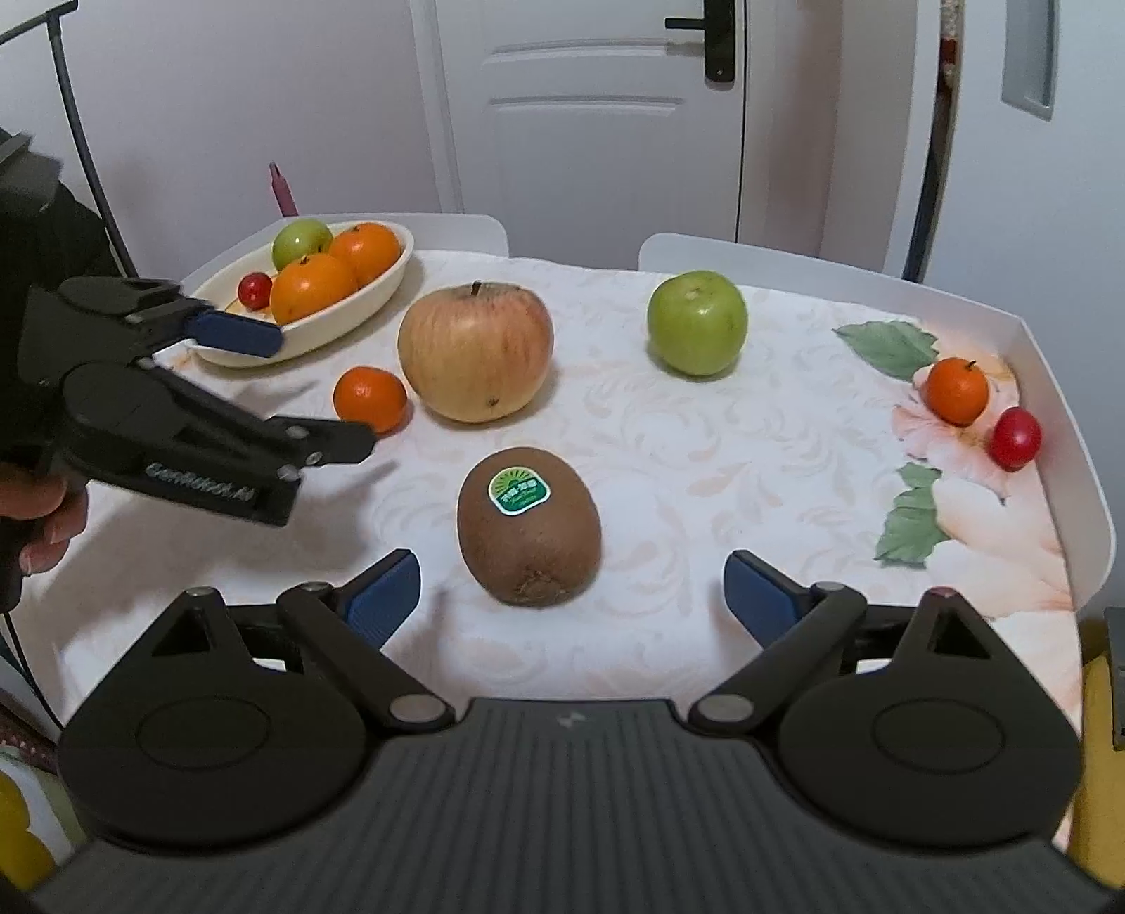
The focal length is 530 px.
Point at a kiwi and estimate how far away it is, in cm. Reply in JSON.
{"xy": [529, 525], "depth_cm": 16.4}
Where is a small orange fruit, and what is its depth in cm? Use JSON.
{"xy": [955, 391], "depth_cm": 22.3}
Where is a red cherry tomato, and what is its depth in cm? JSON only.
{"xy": [1017, 436], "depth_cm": 19.4}
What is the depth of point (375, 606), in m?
0.10
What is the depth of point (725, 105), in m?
0.92
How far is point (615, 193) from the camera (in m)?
1.17
